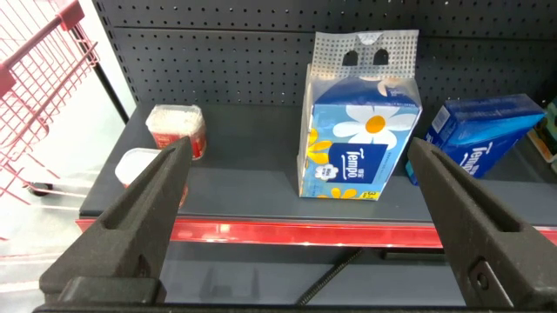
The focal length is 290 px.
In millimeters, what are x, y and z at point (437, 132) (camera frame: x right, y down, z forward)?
(241, -36, 425)

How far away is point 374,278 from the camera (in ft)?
2.60

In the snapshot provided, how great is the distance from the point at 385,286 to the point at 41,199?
1229 mm

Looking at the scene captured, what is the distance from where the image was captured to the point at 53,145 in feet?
3.99

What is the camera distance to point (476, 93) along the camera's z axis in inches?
23.80

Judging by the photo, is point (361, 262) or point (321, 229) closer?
point (321, 229)

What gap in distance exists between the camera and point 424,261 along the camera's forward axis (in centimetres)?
82.2

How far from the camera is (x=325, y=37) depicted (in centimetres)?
32.6

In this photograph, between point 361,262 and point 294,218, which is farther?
point 361,262

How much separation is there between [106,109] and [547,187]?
1.56 metres

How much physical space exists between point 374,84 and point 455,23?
292 mm

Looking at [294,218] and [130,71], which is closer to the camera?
[294,218]

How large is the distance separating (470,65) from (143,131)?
2.191 ft

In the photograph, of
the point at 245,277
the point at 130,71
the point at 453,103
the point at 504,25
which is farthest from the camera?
the point at 245,277

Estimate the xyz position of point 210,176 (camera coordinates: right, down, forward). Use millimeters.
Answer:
(-117, 36, 507)

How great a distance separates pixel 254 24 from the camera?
0.52m

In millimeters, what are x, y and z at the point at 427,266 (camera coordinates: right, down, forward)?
(434, 316, 813)

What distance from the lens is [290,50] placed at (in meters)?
0.55

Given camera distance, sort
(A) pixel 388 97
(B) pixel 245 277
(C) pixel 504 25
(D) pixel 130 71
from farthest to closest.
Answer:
(B) pixel 245 277, (D) pixel 130 71, (C) pixel 504 25, (A) pixel 388 97

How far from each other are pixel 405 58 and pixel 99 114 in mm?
1390

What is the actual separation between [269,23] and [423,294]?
0.78m

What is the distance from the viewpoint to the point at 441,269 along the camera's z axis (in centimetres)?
80.8

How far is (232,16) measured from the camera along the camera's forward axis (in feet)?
1.67
